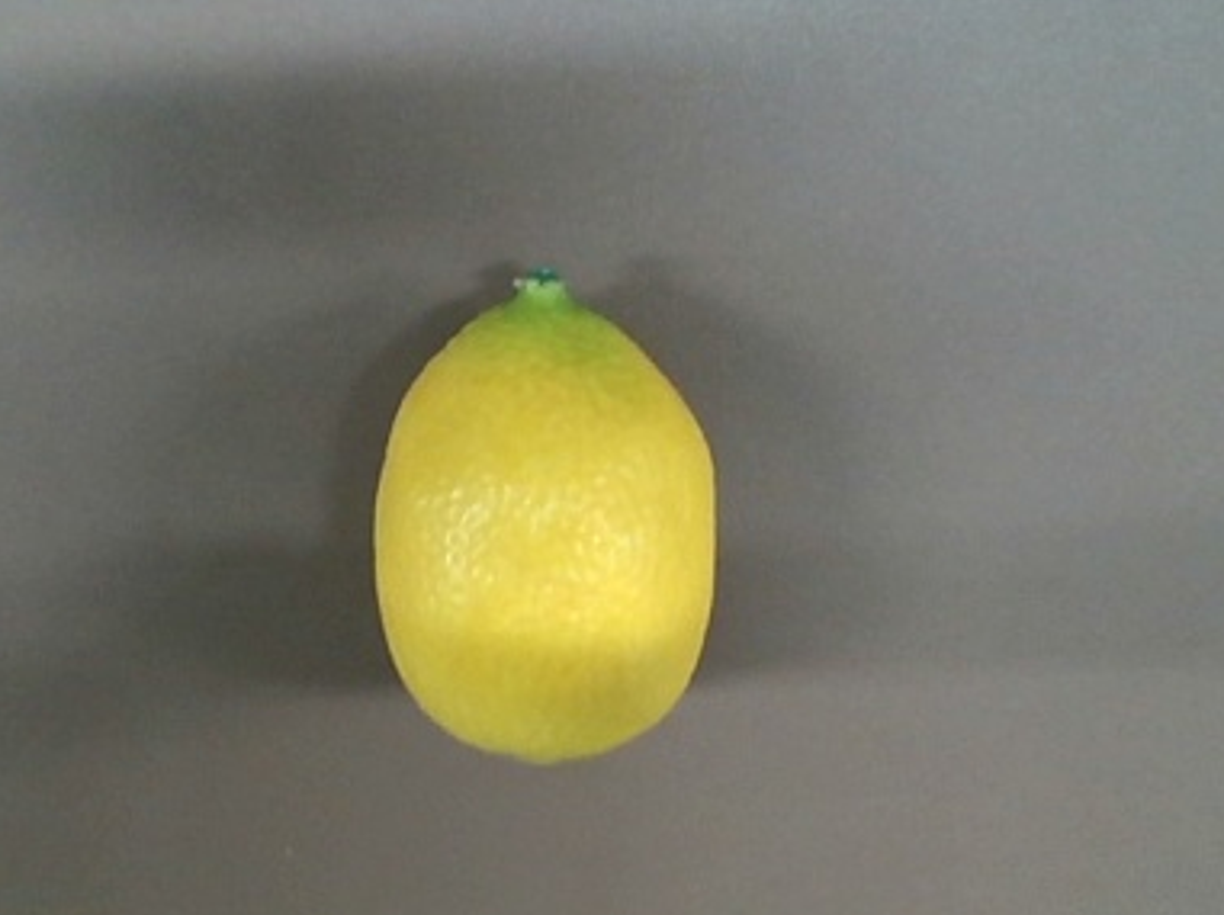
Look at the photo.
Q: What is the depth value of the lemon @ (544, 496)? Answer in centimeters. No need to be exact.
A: 20 centimeters
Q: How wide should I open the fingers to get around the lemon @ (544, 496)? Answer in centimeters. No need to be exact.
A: 6 centimeters
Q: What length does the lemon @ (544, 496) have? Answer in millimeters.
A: 88 millimeters
